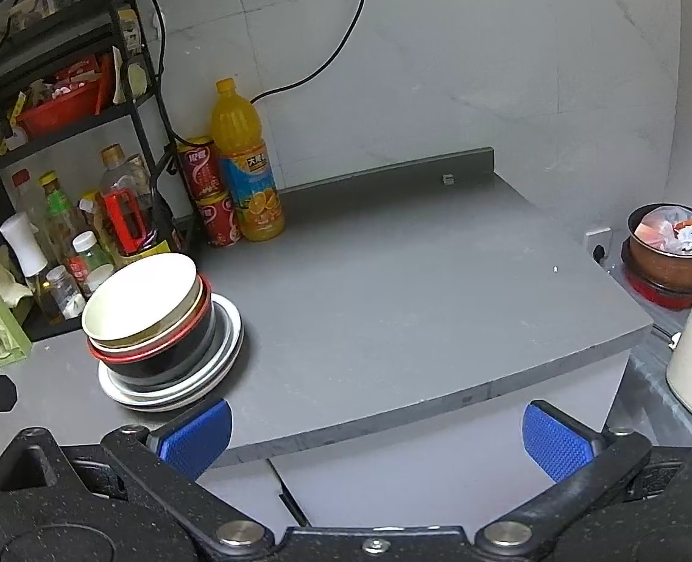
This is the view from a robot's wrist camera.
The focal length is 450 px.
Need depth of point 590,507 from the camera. 5.8 centimeters
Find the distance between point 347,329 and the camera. 52.8 centimeters
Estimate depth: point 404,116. 74.5 centimeters
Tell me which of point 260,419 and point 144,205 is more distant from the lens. point 144,205
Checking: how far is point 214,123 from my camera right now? 63.0 centimeters
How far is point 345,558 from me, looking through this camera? 5.1 centimeters
